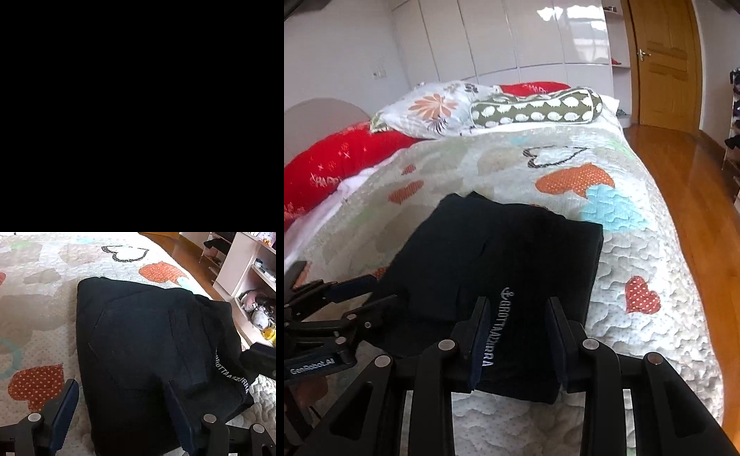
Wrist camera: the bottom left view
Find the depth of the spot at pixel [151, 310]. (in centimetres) 18.2 centimetres
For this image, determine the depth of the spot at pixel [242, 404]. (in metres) 0.170 metres
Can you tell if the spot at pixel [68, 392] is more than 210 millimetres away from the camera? No
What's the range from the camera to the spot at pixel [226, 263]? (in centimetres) 138.6 centimetres
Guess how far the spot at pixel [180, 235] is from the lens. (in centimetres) 270.0 centimetres
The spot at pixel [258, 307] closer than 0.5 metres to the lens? No
